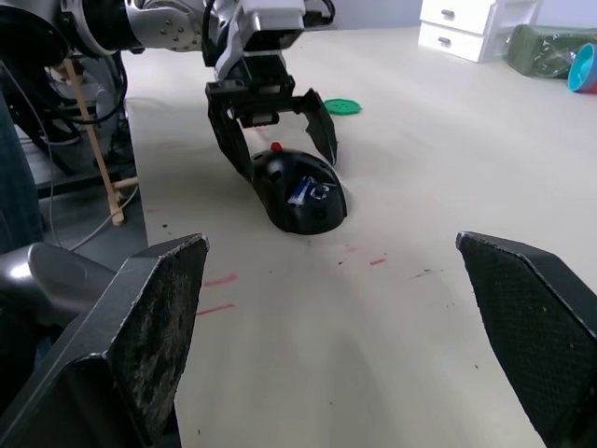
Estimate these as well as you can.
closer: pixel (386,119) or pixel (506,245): pixel (506,245)
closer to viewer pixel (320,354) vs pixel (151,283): pixel (151,283)
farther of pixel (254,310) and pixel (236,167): pixel (236,167)
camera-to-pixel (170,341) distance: 7.4cm
